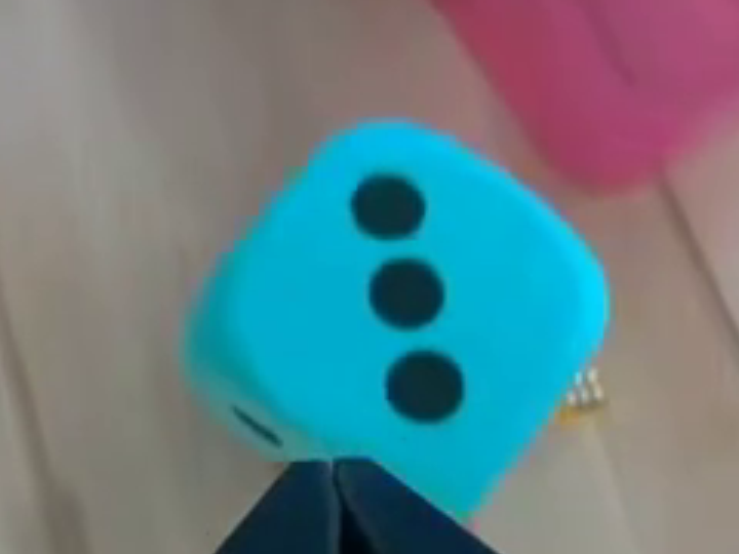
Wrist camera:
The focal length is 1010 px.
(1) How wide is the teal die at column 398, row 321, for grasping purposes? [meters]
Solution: 0.079m
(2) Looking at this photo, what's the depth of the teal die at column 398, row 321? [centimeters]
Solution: 22.5cm
